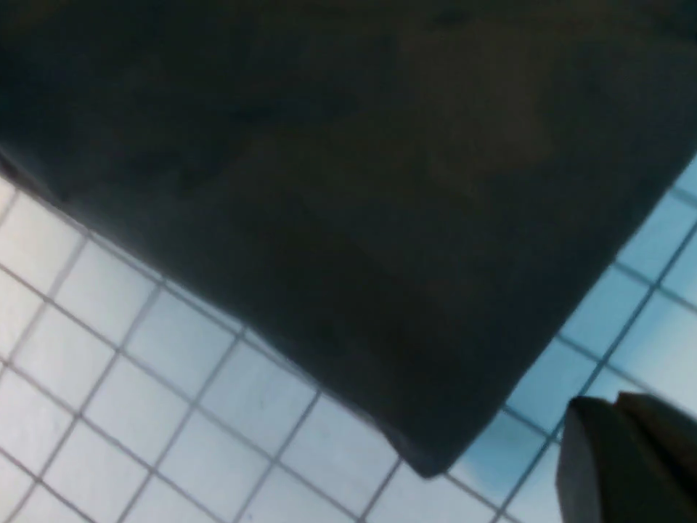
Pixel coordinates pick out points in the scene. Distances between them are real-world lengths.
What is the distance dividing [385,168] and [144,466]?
182 mm

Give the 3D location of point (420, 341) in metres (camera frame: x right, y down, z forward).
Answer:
(0.031, 0.034, 0.278)

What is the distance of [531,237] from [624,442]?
19.2 cm

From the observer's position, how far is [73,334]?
0.332 m

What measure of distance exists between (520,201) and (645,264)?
5.7 cm

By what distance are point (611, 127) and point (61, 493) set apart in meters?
0.306

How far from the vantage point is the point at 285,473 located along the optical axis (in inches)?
11.81

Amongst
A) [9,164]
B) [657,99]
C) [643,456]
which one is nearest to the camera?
[643,456]

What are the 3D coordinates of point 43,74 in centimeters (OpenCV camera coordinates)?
(-14.7, -9.0, 32.7)

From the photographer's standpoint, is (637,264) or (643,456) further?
(637,264)

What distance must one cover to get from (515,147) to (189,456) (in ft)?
0.672

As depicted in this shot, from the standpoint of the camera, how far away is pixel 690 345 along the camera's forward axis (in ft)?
0.854

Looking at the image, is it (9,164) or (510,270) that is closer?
(510,270)

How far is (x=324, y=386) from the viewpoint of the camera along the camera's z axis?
0.961 ft

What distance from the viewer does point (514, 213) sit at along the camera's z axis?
0.896 ft

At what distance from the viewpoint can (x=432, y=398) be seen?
27.6cm

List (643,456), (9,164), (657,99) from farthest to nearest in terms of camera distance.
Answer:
(9,164) → (657,99) → (643,456)

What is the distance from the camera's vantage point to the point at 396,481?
287 mm

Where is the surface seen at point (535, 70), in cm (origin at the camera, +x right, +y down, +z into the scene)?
(7.8, -8.0, 27.6)

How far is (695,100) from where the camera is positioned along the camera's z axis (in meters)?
0.263

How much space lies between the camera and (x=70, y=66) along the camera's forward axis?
12.75 inches

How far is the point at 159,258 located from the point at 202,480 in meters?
0.106
